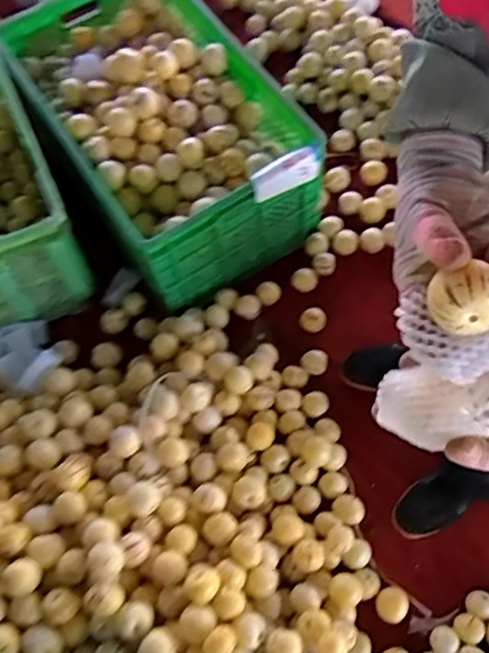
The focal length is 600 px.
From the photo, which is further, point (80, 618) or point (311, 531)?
point (311, 531)

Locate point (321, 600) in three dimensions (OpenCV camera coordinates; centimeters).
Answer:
(12.5, 44.6, 93.8)

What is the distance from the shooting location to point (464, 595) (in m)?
0.97

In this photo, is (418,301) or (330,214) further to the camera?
(330,214)

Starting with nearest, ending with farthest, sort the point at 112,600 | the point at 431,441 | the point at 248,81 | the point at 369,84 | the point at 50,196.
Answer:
the point at 431,441 → the point at 112,600 → the point at 50,196 → the point at 248,81 → the point at 369,84

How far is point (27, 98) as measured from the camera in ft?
4.11

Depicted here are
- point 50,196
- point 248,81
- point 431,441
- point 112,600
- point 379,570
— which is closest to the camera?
point 431,441

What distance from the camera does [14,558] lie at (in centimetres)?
92.2

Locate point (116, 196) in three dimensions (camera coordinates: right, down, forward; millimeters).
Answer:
(-237, -240, 1164)

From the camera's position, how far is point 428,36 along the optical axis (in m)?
0.42

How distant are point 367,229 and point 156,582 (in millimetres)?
829

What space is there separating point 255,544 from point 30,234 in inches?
25.54

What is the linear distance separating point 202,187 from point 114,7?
0.51 meters

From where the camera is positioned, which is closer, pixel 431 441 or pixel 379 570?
pixel 431 441

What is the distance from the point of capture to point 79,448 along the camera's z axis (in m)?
1.07

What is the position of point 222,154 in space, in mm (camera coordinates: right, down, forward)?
(-41, -333, 1207)

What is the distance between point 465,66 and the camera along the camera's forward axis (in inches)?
15.84

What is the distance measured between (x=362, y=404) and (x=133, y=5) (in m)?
1.01

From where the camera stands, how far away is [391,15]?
5.307ft

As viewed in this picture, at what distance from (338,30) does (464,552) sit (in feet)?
4.16

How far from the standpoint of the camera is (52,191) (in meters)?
1.13

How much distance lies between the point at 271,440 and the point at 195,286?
0.36 m

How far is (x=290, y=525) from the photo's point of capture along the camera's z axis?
3.260 feet
